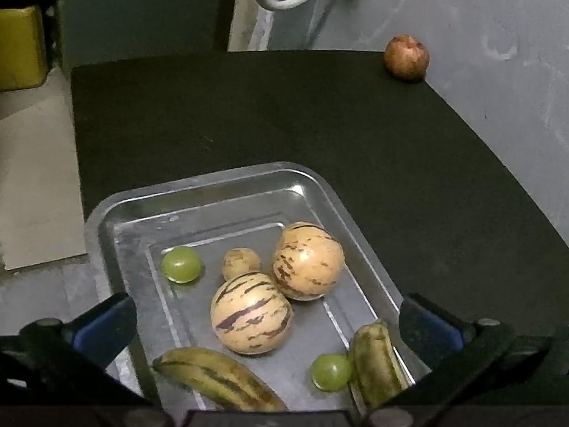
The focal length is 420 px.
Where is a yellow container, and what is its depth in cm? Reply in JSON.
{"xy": [4, 48], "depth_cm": 128.7}
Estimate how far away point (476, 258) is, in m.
0.359
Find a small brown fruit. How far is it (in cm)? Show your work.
Pixel: (240, 264)
Edges: (222, 267), (258, 255)
Apparent span = sqrt((258 - 222)^2 + (267 - 255)^2) = 38 px
Physical span: about 2.6 cm
Depth = focal length * physical span / apparent span = 420 * 2.6 / 38 = 28.7 cm
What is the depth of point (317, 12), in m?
0.785
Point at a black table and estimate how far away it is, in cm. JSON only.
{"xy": [264, 121], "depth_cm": 42.6}
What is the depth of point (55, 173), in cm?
123.2
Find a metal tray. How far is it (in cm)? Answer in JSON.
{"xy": [128, 212], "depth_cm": 31.1}
